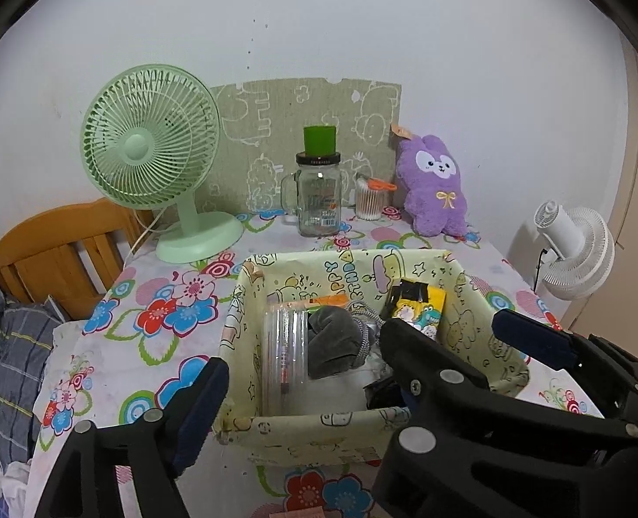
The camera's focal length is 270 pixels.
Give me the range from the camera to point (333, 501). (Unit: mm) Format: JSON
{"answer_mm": 137}
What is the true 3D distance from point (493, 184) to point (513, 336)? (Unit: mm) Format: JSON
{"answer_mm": 637}
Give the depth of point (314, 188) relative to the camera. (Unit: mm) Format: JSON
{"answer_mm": 419}
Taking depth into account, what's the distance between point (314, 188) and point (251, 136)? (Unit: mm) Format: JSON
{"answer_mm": 199}
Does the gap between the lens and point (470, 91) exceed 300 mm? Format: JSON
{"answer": true}
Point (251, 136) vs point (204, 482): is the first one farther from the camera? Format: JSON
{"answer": true}
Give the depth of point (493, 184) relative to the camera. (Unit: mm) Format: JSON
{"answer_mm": 586}
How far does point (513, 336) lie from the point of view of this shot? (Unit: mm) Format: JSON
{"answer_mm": 117}
